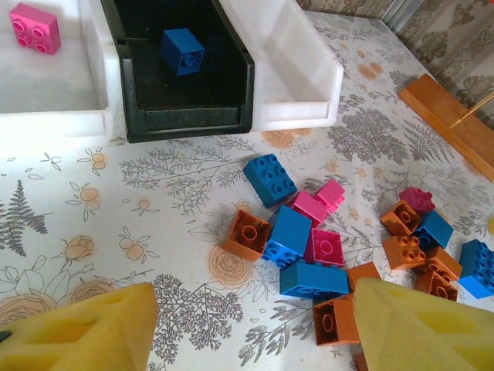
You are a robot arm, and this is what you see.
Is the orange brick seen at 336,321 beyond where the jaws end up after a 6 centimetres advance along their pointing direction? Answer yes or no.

Yes.

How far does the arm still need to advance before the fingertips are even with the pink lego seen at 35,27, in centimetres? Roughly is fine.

About 24 centimetres.

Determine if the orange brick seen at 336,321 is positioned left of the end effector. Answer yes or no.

No.

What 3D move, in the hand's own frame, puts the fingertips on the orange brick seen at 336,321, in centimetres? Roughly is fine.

Right: 6 centimetres / down: 12 centimetres / forward: 9 centimetres.

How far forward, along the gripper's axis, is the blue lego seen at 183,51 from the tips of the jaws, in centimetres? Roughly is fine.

About 29 centimetres.

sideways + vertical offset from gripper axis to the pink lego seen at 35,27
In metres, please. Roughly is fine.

Left: 0.20 metres / up: 0.08 metres.

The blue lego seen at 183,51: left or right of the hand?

Left.

